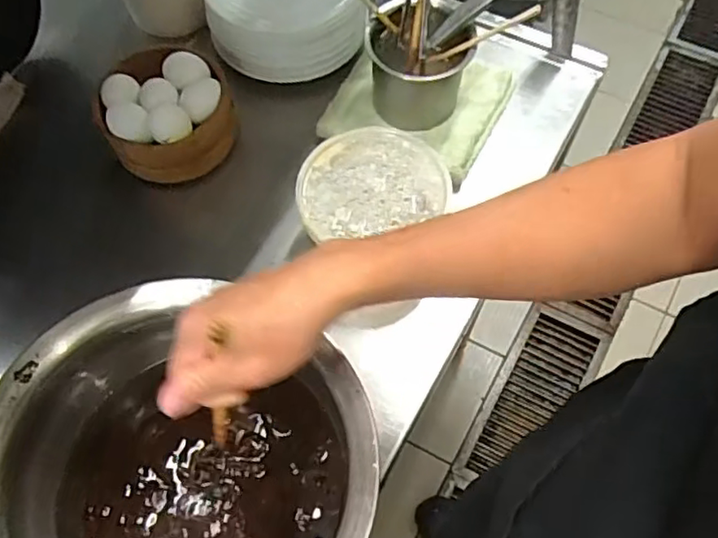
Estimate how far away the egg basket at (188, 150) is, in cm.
69.0
